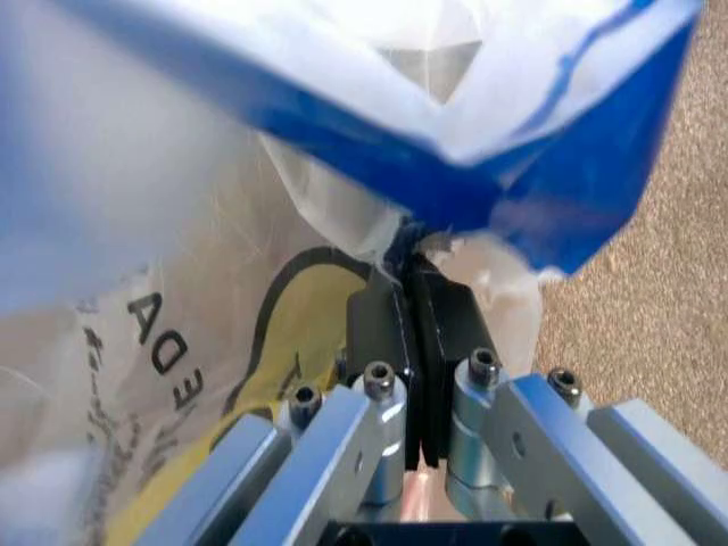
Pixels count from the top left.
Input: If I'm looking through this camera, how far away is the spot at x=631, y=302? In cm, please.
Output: 32.4 centimetres.
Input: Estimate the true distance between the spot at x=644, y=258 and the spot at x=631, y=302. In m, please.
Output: 0.034 metres.
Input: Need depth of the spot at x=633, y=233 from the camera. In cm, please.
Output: 33.8 centimetres.
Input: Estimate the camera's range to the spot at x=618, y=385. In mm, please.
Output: 310 millimetres.
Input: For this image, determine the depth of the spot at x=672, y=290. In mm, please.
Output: 316 millimetres.
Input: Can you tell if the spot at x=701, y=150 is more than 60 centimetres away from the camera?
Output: No.
